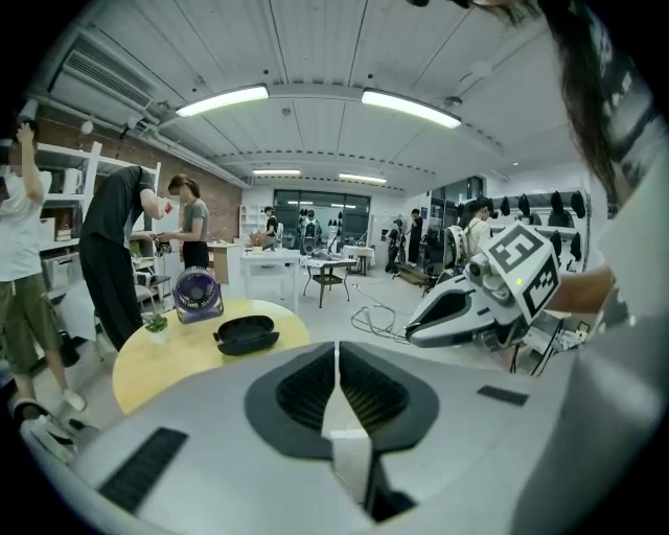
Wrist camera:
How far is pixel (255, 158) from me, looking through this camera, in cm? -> 304.2 centimeters
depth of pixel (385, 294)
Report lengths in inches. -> 113.8 inches
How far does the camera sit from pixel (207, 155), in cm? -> 267.2 centimeters
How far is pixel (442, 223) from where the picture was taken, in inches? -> 217.3 inches
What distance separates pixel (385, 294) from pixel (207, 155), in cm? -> 510.9 centimeters
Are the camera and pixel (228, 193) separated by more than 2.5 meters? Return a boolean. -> true
